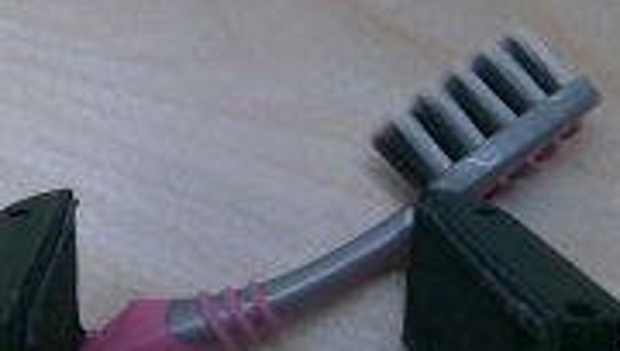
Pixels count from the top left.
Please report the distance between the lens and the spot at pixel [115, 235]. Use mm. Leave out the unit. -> 120
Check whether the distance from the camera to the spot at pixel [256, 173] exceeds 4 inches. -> yes
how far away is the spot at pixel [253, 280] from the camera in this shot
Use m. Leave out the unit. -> 0.117
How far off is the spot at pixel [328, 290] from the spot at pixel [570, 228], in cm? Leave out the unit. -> 3.7
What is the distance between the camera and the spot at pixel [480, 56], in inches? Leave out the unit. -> 5.0
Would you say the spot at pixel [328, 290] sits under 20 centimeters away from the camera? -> yes
